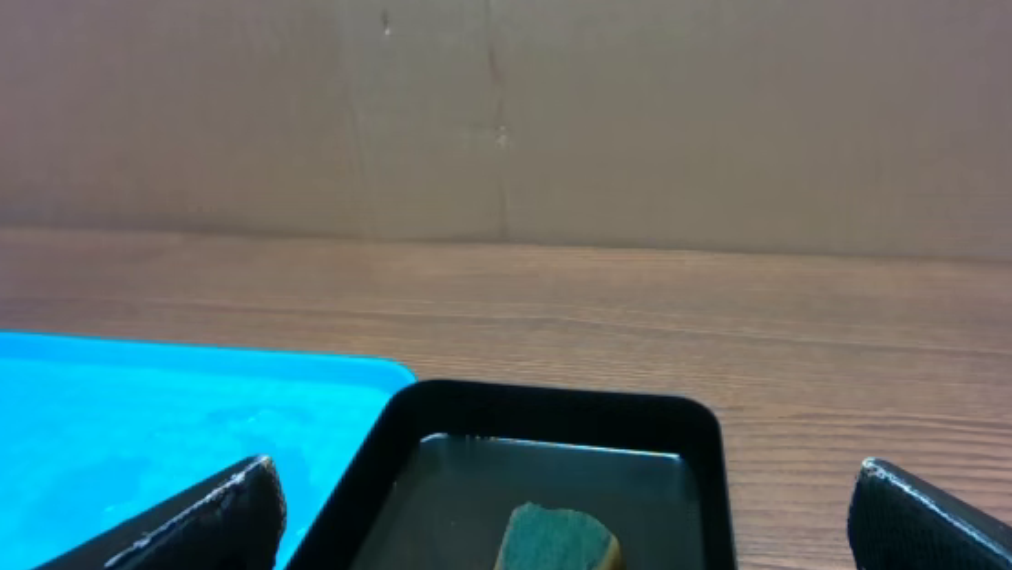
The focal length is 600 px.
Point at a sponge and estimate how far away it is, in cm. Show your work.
Position in the image: (559, 558)
Opposite edges: (499, 552), (620, 552)
Span in pixels = 620 - 499 = 121 px
True span: about 5.4 cm
Depth = focal length * true span / span in pixels = 600 * 5.4 / 121 = 26.8 cm
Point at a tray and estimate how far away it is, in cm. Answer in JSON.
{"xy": [552, 410], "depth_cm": 35.3}
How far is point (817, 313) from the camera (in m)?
0.51
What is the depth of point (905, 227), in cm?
58.4
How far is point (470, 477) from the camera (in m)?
0.34
